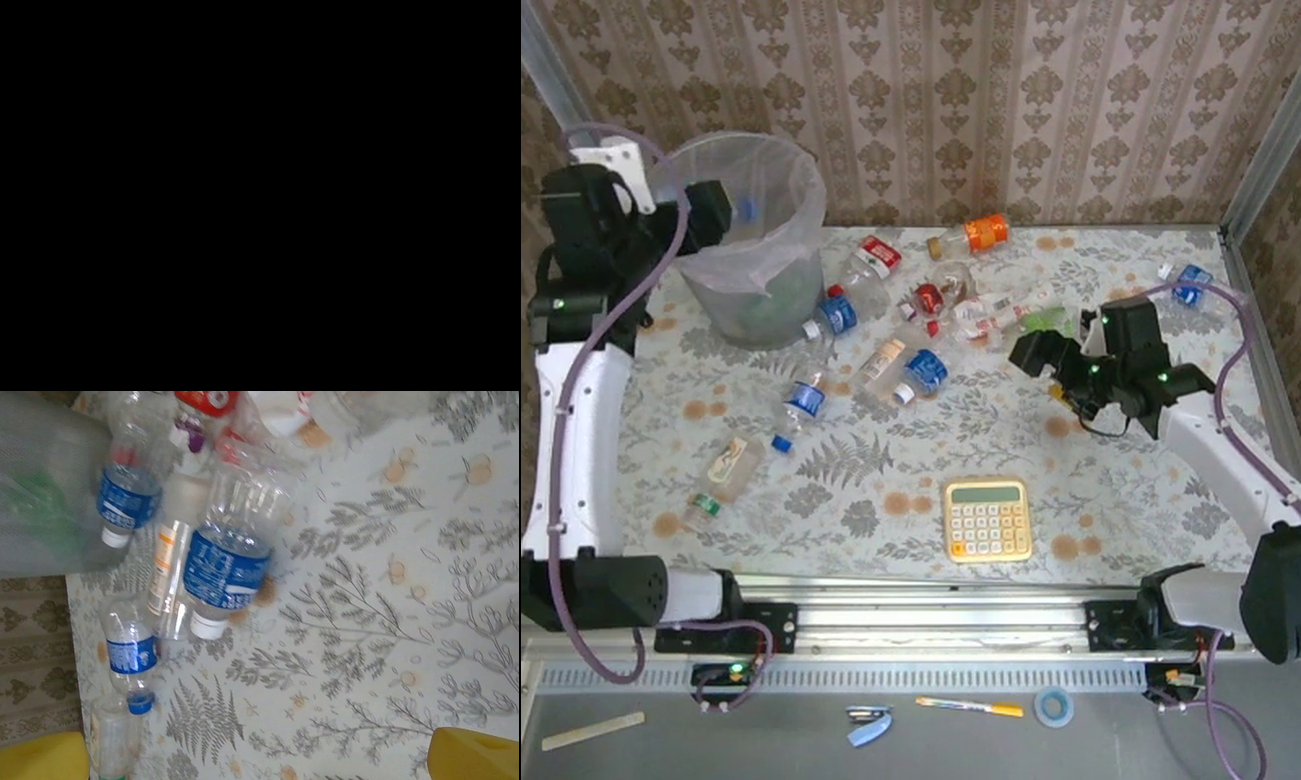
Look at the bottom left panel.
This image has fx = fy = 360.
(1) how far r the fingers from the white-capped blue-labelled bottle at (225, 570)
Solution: The white-capped blue-labelled bottle at (225, 570) is 18.5 centimetres away.
